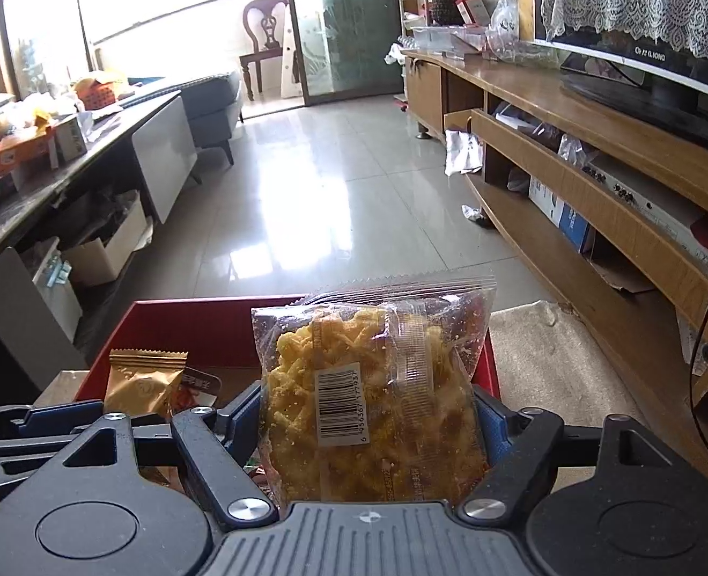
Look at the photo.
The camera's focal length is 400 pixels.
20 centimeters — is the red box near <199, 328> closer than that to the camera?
No
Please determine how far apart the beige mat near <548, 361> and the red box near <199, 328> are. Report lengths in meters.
0.277 meters
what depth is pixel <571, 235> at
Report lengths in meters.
0.652 meters
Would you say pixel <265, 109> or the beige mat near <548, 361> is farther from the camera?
Pixel <265, 109>
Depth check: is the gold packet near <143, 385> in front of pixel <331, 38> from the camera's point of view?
Yes
